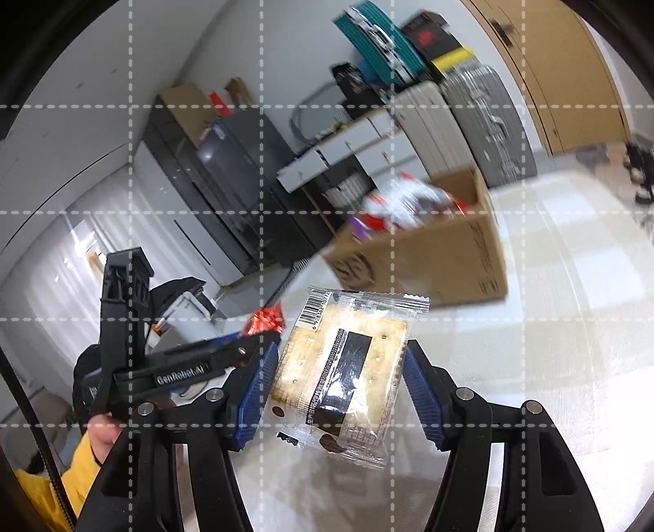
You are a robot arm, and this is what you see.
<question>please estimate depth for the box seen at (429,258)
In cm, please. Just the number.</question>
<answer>25.2</answer>
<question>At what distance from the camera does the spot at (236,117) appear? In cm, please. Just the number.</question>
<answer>186.3</answer>
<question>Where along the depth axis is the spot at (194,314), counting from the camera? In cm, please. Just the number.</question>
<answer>102.4</answer>
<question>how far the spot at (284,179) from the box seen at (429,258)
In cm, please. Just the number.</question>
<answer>200.0</answer>
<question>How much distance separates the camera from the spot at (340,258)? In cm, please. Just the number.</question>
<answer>31.6</answer>
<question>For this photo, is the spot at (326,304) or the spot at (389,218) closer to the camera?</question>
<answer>spot at (326,304)</answer>
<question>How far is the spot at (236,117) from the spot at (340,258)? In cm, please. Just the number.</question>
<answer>240.2</answer>
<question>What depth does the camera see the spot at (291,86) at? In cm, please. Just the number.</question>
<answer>181.2</answer>
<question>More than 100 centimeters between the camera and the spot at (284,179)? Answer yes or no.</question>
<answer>yes</answer>
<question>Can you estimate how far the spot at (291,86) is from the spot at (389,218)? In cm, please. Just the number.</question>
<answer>242.0</answer>
